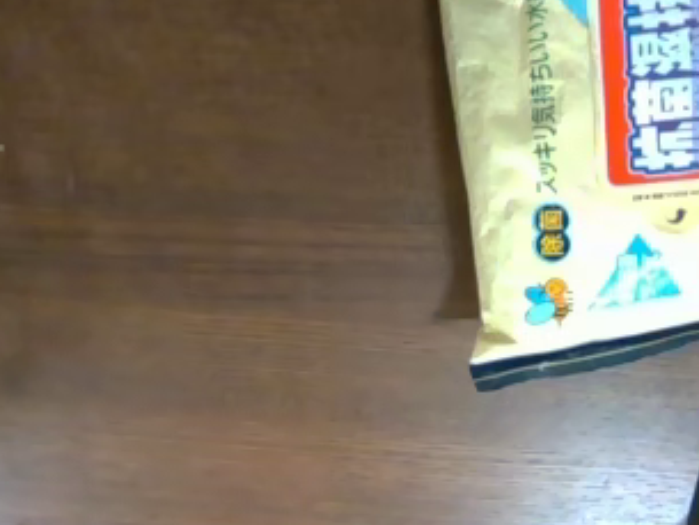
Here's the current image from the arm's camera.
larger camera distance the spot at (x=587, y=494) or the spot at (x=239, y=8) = The spot at (x=587, y=494)
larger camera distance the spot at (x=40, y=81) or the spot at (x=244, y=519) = The spot at (x=244, y=519)
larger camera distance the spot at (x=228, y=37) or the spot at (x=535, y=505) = The spot at (x=535, y=505)
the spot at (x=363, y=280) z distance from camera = 0.289 metres
